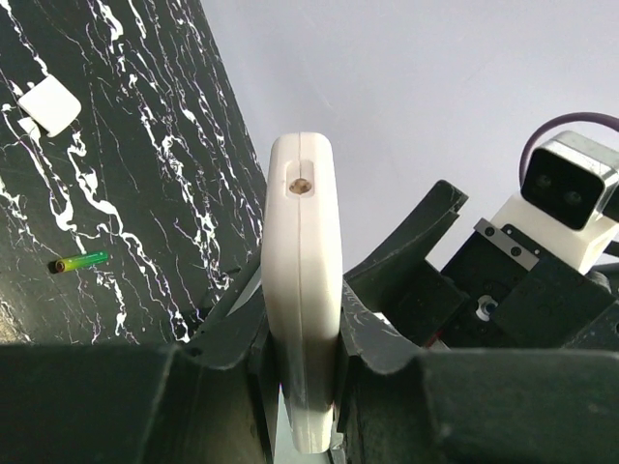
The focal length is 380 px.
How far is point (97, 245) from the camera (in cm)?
33.5
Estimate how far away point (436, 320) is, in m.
0.241
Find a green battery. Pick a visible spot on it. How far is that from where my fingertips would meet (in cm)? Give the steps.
Where the fingertips would meet: pixel (306, 284), depth ≈ 14.9 cm
Green battery: pixel (72, 263), depth ≈ 29.8 cm
Forward = object depth - fingertip depth = 29.8 - 14.9 = 14.9 cm
Right of the fingertips ≈ -18.8 cm
Down from the fingertips ≈ 0.3 cm
Straight-line distance = √(forward² + right² + down²) = √(14.9² + (-18.8)² + 0.3²) = 24.0 cm
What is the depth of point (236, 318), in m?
0.098
